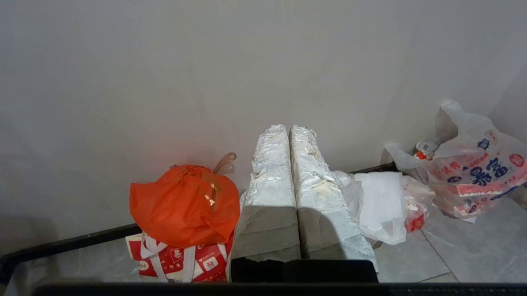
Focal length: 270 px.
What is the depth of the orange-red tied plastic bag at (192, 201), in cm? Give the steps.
Real span ≈ 24.1 cm
Edges: (130, 209), (238, 196)
Apparent span = √((238 - 130)² + (209 - 196)²) = 109 px
Distance = focal length · real span / apparent span = 270 · 24.1 / 109 = 59.7 cm
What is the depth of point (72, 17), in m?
0.440
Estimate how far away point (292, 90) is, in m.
0.649
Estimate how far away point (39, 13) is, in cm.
42.7
